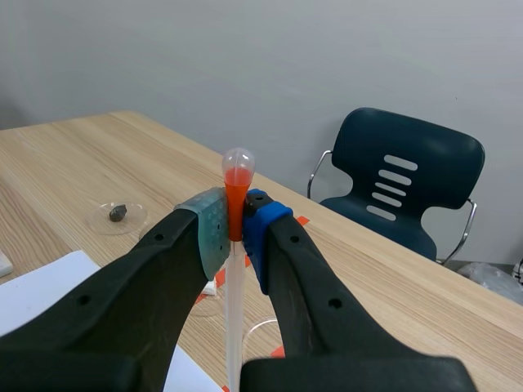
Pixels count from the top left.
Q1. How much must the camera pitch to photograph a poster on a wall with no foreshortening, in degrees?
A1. 32 deg

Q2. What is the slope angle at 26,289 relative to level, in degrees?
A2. 0 deg

